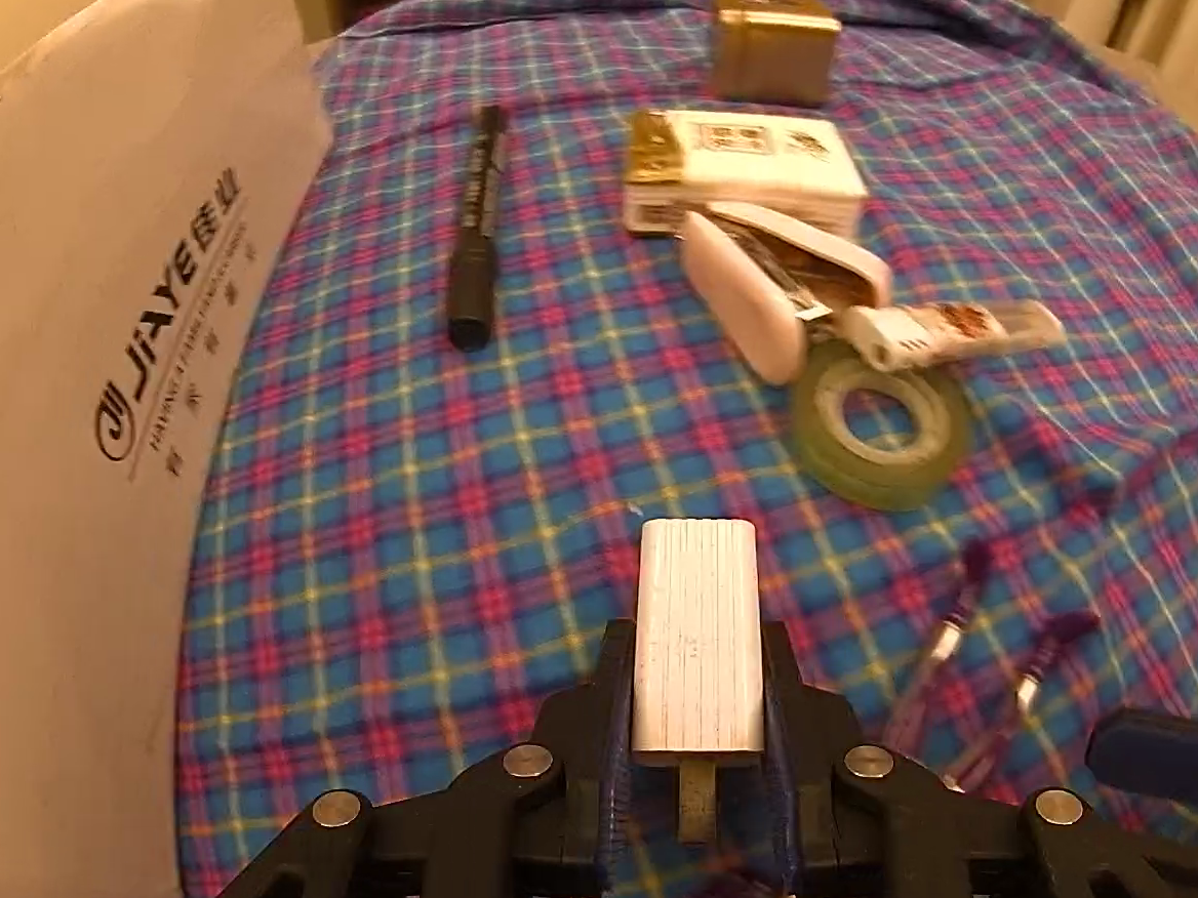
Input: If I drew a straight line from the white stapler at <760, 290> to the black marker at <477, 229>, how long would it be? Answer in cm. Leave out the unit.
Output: 9.4
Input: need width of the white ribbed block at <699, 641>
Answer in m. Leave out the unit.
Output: 0.021
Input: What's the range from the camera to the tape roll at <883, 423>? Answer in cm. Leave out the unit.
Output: 16.1
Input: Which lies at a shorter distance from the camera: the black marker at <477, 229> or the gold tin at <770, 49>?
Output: black marker
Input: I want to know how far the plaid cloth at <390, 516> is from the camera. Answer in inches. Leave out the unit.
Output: 5.6
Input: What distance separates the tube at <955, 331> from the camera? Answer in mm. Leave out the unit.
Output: 156
